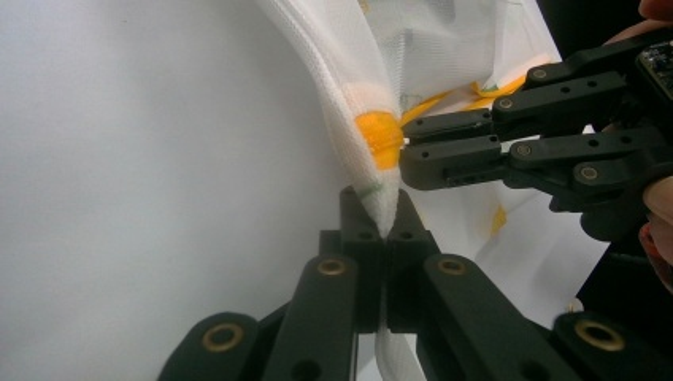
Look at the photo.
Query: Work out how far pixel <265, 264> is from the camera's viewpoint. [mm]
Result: 158 mm
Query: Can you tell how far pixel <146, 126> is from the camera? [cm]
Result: 14.1 cm
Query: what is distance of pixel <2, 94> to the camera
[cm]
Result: 11.7 cm
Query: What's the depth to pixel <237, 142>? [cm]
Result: 16.2 cm
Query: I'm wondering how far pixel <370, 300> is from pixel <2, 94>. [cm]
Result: 14.0 cm
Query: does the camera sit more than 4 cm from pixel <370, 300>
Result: yes
